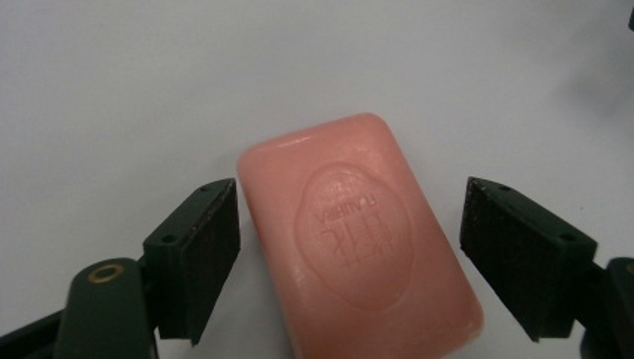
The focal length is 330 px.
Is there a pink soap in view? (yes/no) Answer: Yes.
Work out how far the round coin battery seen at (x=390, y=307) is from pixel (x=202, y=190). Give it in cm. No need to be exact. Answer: This photo doesn't show any round coin battery.
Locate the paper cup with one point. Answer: I can't see the paper cup here.
